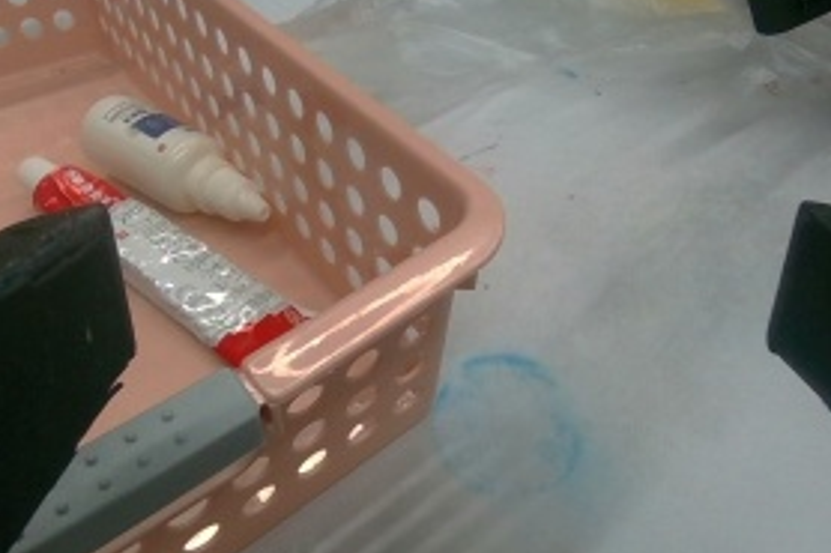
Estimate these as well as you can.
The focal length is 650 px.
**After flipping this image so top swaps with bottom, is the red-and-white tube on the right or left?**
Left

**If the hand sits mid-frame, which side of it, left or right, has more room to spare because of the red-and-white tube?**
Right

